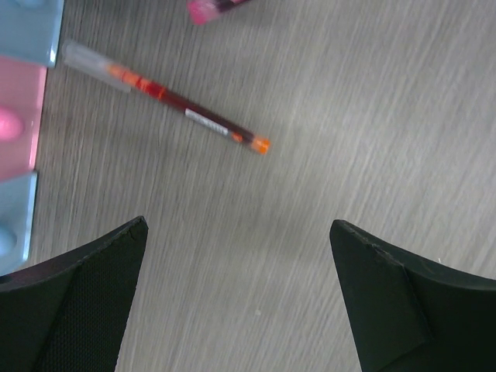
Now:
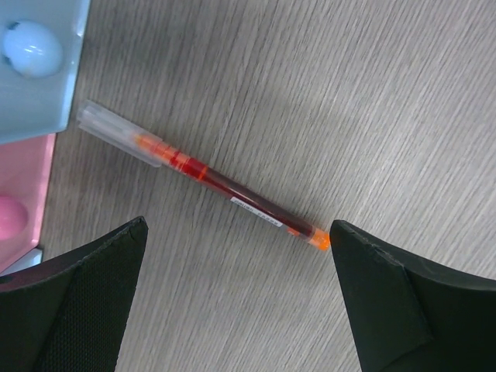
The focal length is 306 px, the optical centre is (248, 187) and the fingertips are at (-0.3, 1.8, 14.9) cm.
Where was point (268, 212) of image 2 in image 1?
[217, 122]
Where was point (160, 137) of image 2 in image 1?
[128, 67]
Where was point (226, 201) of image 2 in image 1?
[184, 118]
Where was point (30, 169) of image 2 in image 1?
[26, 94]
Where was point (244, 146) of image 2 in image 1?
[194, 71]
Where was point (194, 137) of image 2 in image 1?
[154, 66]
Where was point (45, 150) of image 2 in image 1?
[38, 84]
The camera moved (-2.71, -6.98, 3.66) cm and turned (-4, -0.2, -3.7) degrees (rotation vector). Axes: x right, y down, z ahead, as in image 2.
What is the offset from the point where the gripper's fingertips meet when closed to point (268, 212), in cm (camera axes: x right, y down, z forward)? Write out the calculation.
Same point in image 1: (217, 122)
Lens distortion: small
Without the rotation = (217, 122) rotated by (4, 0.2, 3.7) degrees = (223, 97)
Parallax in y = 97 − 212 = -115 px
Pixels from centre = 97 − 187 = -90 px
Depth = (focal length × move down − pixels from centre × move ahead) ÷ parallax = (306 × (-6.98) − (-90) × 3.66) ÷ (-115) = (-2135.88 − (-329.4)) ÷ (-115) = -1806.48 ÷ (-115) = 15.7 cm
Right of the camera = (x − centre x) × depth ÷ focal length = (268 − 248) × 15.7 ÷ 306 = 1.0 cm
Down from the camera = (y − centre y) × depth ÷ focal length = (212 − 187) × 15.7 ÷ 306 = 1.3 cm
Offset = (right, down, depth) − fingertips = (1.0, 1.3, 15.7) − (-0.3, 1.8, 14.9) = (1.3, -0.5, 0.8) cm
Is that point where the fingertips would close? maybe
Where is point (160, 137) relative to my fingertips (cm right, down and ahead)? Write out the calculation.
Same point in image 1: (128, 67)
Lens distortion: small
Without the rotation = (128, 67) rotated by (4, 0.2, 3.7) degrees = (134, 34)
Parallax in y = 34 − 137 = -103 px
Pixels from centre = 34 − 187 = -153 px
Depth = (focal length × move down − pixels from centre × move ahead) ÷ parallax = (306 × (-6.98) − (-153) × 3.66) ÷ (-103) = (-2135.88 − (-559.98)) ÷ (-103) = -1575.9 ÷ (-103) = 15.3 cm
Right of the camera = (x − centre x) × depth ÷ focal length = (160 − 248) × 15.3 ÷ 306 = -4.4 cm
Down from the camera = (y − centre y) × depth ÷ focal length = (137 − 187) × 15.3 ÷ 306 = -2.5 cm
Offset = (right, down, depth) − fingertips = (-4.4, -2.5, 15.3) − (-0.3, 1.8, 14.9) = (-4.1, -4.3, 0.4) cm
Is that point where the fingertips would close? no
